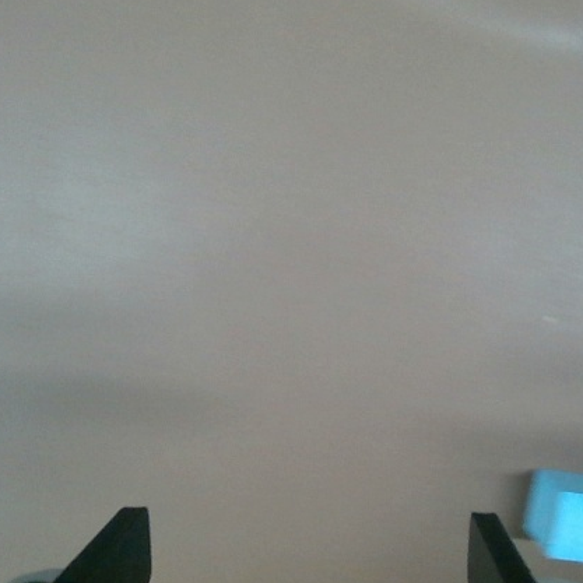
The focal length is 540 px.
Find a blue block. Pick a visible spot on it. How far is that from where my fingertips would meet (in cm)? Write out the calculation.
Where the fingertips would meet: pixel (310, 542), depth ≈ 16.4 cm
Blue block: pixel (578, 522), depth ≈ 45.1 cm
Forward = object depth − fingertip depth = 45.1 − 16.4 = 28.7 cm
Right of the fingertips ≈ 20.6 cm
Down from the fingertips ≈ 9.2 cm
Distance = √(forward² + right² + down²) = √(28.7² + 20.6² + 9.2²) = 36.5 cm
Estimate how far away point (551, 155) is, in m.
0.48
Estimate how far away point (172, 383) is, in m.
0.50
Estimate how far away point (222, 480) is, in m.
0.51
